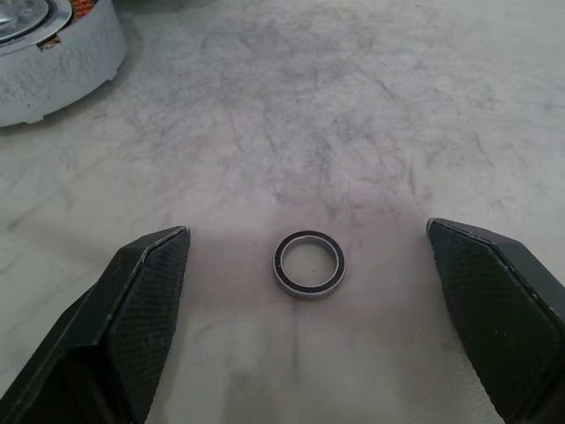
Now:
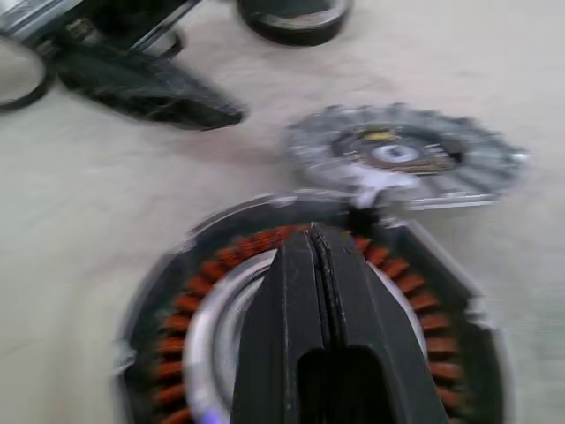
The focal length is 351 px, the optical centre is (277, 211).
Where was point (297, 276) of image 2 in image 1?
on the gripper
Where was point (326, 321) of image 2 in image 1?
on the gripper
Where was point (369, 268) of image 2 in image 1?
on the gripper
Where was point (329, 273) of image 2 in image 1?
on the gripper
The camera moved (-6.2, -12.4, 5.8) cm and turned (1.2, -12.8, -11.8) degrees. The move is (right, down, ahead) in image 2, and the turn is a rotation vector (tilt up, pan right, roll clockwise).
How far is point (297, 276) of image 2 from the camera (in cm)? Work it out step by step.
Match in image 1: it moves with the camera, so can't triangulate
Estimated depth: about 7.0 cm
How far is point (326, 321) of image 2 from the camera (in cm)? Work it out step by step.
Match in image 1: it moves with the camera, so can't triangulate
Estimated depth: about 6.3 cm
